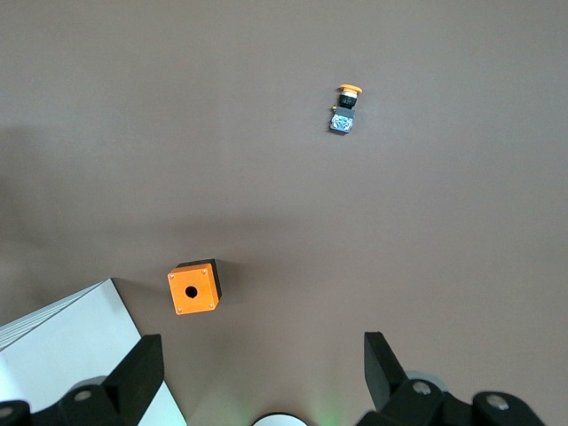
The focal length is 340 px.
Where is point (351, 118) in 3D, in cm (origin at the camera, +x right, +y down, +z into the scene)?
(11.0, -16.2, 58.1)

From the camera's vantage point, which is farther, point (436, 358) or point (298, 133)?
point (436, 358)

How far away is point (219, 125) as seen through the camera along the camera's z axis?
616mm

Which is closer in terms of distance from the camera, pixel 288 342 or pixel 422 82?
pixel 422 82

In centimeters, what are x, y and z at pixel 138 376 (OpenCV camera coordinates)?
(-5.4, 6.0, 12.6)

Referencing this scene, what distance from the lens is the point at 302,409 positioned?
0.705 m

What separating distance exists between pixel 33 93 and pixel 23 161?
4.98 inches

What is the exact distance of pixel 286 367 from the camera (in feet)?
2.264

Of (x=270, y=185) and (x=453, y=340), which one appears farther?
(x=453, y=340)

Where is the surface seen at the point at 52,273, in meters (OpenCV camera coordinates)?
(-0.458, 0.117, 0.668)

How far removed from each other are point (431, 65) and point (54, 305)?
80.1cm

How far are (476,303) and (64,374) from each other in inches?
27.58

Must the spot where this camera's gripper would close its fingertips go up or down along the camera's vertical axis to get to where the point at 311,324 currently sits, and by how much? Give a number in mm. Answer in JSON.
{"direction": "down", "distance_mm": 156}

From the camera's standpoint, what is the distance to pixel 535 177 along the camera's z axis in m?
0.617

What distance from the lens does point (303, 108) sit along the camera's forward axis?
607mm

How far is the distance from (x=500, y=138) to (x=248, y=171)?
1.493ft

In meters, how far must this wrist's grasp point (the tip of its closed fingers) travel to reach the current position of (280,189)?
0.480

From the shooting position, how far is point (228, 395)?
27.69 inches

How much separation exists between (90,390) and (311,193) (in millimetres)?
545

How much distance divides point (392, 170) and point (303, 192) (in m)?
0.165

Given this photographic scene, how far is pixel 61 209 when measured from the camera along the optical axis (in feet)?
2.124

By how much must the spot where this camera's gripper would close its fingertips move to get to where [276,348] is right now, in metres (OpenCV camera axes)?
(-0.008, 0.208, 0.520)

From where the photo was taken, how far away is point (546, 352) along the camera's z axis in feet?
2.203

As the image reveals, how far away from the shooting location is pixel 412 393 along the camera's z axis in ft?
0.334

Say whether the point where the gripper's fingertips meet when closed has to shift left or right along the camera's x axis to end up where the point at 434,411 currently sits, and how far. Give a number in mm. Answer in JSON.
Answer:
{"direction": "right", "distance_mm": 52}
